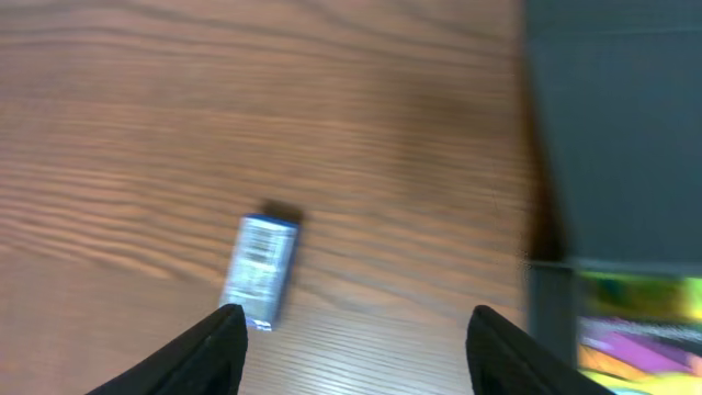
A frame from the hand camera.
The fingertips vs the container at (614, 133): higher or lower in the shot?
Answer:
lower
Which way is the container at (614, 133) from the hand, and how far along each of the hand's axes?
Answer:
15.1 cm right; 1.6 cm up; 12.9 cm forward
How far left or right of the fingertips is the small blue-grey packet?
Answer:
6.5 cm left
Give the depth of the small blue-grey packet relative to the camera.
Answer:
~25.0 cm
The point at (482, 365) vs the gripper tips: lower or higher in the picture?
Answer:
lower
